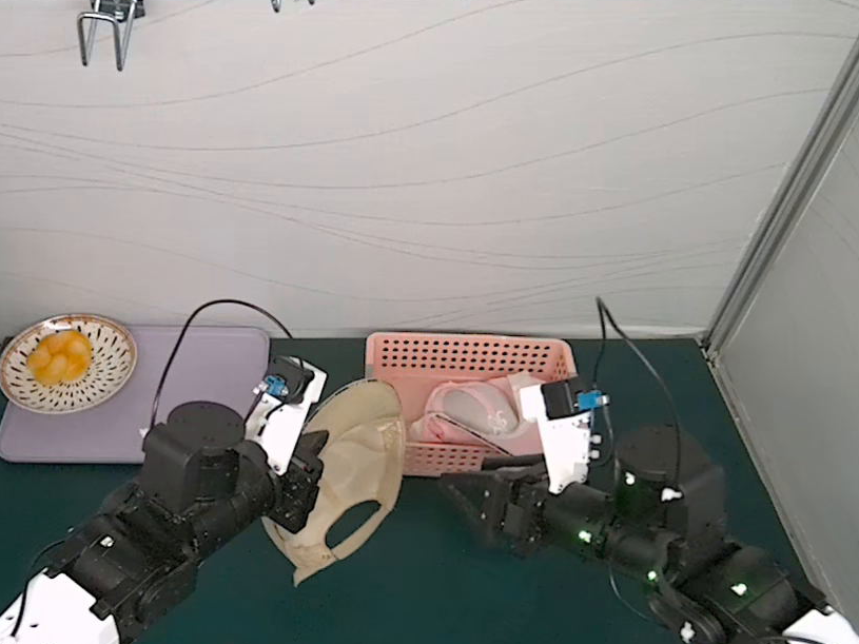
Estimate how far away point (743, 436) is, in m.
1.15
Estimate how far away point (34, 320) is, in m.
1.22
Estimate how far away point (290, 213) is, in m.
1.10
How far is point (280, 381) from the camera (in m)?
0.61
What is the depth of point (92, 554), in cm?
52.9
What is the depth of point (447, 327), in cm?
125.5
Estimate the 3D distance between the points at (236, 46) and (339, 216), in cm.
28.6
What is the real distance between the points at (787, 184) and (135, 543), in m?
0.99
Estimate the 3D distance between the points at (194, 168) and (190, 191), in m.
0.04
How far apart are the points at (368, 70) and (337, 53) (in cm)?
4.3
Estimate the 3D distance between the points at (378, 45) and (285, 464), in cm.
56.0
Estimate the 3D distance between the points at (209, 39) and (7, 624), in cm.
70.1
